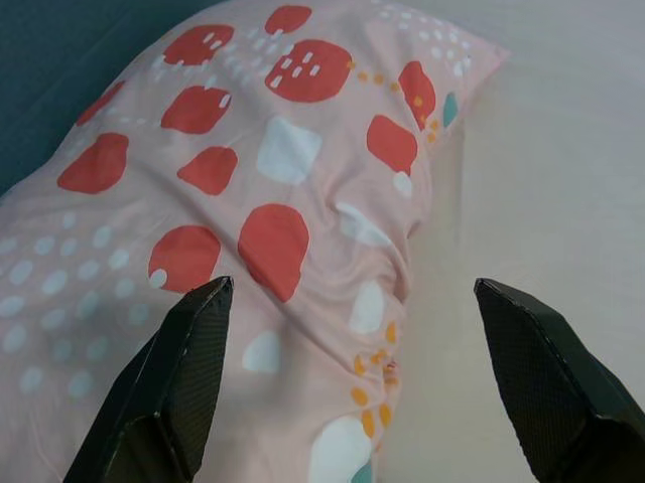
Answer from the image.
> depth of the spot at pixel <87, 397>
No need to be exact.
About 9 in.
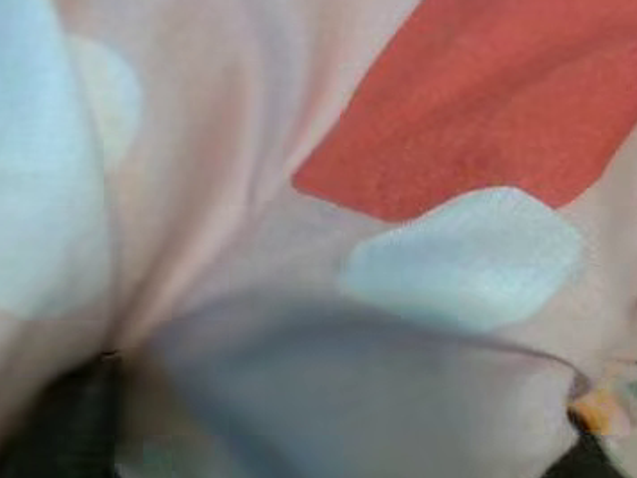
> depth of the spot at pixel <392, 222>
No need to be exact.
About 3 in.
